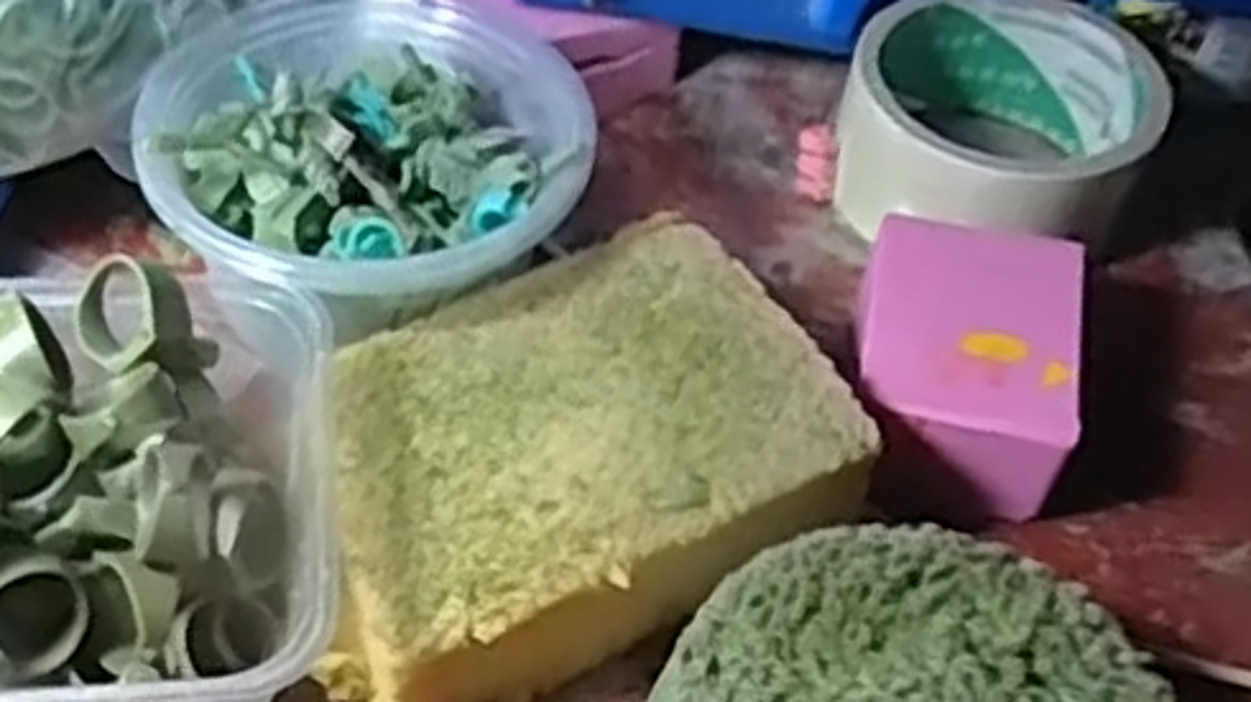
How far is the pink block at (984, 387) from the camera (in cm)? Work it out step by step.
Edge pixels: (966, 227), (966, 522)
Real size ≈ 7.6 cm
Size in pixels = 522 - 227 = 295 px
Focal length ≈ 1460 px
Depth = focal length × real size / size in pixels = 1460 × 7.6 / 295 = 37.6 cm
